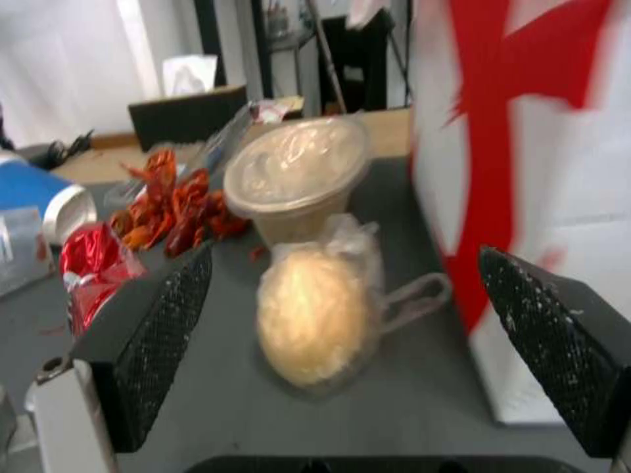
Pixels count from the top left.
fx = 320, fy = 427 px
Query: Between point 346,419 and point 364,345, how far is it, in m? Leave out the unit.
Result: 0.037
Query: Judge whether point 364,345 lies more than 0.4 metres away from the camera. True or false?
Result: False
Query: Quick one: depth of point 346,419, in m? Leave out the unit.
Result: 0.203
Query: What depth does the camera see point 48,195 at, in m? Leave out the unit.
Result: 0.397
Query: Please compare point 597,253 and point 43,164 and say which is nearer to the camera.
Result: point 597,253
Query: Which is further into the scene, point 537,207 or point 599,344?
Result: point 537,207
